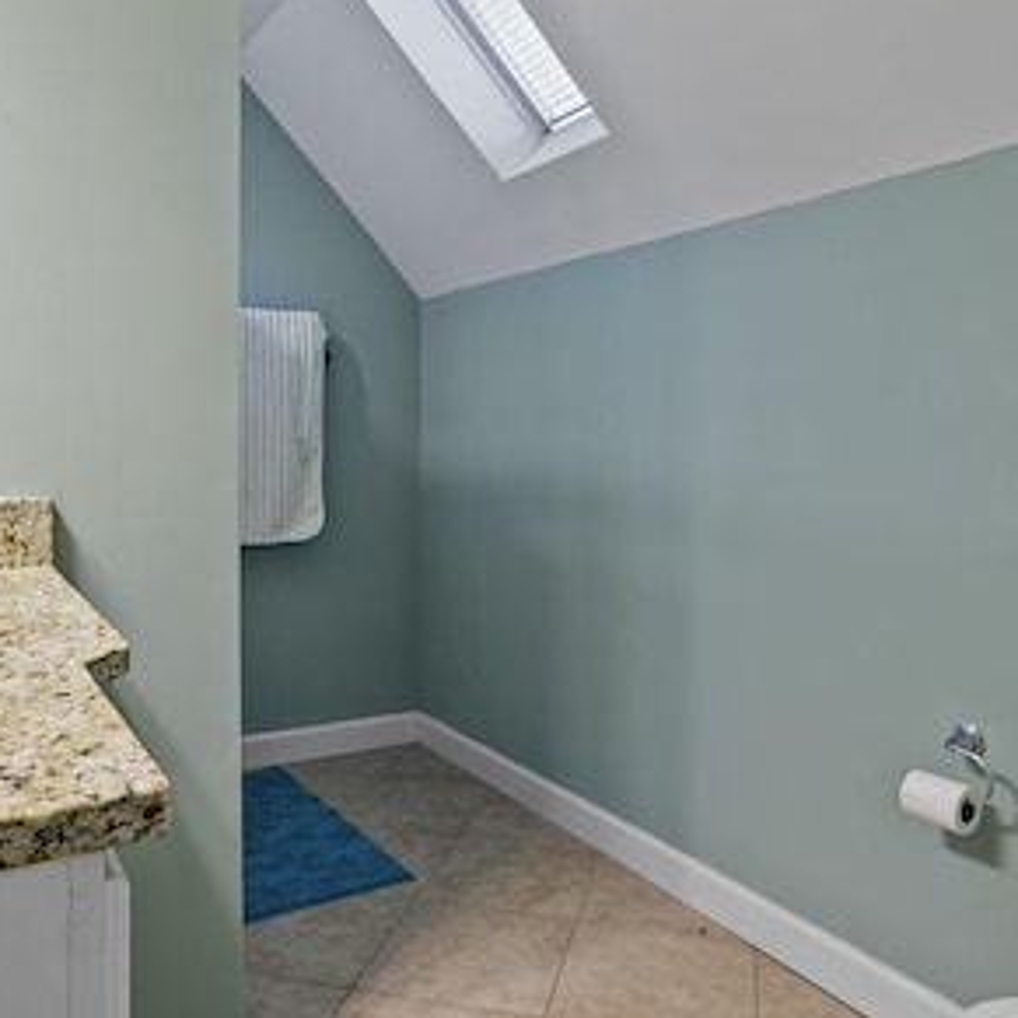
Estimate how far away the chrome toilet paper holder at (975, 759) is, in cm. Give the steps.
Edge pixels: (954, 725), (999, 788)
Real size ≈ 13.3 cm
Size in the image = √((999 − 954)² + (788 − 725)²) = 77 px
Focal length ≈ 930 px
Depth = focal length × real size / size in the image = 930 × 13.3 / 77 = 160.6 cm
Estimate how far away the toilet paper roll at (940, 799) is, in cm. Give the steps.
Edge pixels: (900, 782), (981, 821)
Real size ≈ 15.0 cm
Size in the image = √((981 − 900)² + (821 − 782)²) = 90 px
Depth = focal length × real size / size in the image = 930 × 15.0 / 90 = 155.0 cm
